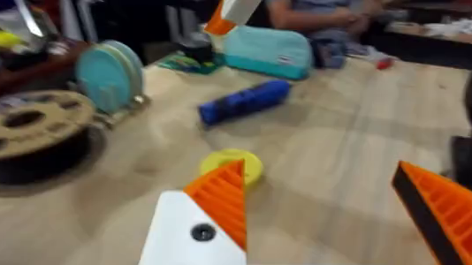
The real-world width of the teal pouch is close to 4.1 in.
The distance from the camera to the teal pouch is 30.8 in.
